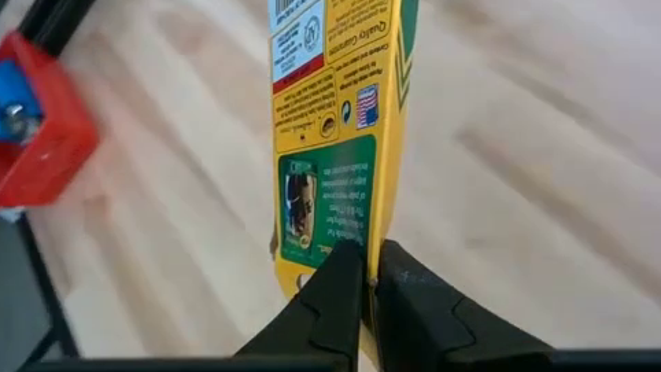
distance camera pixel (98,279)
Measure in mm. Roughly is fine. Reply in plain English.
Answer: 370mm, roughly.
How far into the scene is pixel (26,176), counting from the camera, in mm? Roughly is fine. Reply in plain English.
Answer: The depth is 380mm.
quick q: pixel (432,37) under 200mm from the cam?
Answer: No
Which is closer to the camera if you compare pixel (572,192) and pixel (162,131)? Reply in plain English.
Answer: Pixel (572,192).
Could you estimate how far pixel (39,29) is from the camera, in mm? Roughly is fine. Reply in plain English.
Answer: About 480mm.
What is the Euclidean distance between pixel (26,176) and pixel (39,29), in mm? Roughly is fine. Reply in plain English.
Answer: Best guess: 197mm.
